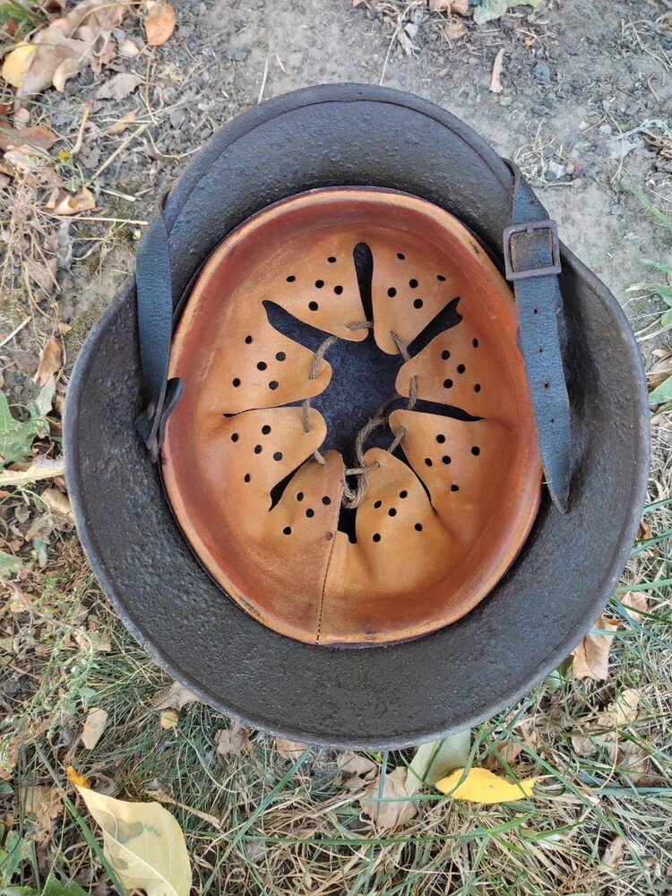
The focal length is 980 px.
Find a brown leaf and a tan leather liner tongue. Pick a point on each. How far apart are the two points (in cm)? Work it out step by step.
Brown leaf: pixel (394, 805), depth ~ 54.6 cm
Tan leather liner tongue: pixel (259, 367), depth ~ 49.1 cm
Offset in the image plane ~ 24.9 cm
Depth offset = 54.6 - 49.1 = 5.5 cm
Distance = sqrt(offset in the image plane**2 + depth offset**2) = sqrt(24.9**2 + 5.5**2) = 25.5 cm
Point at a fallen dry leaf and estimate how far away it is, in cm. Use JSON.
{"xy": [485, 787], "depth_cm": 53.3}
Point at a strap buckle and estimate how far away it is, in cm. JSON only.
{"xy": [529, 233], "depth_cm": 41.6}
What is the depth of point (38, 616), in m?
0.554
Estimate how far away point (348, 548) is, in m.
0.494
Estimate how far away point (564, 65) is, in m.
0.553
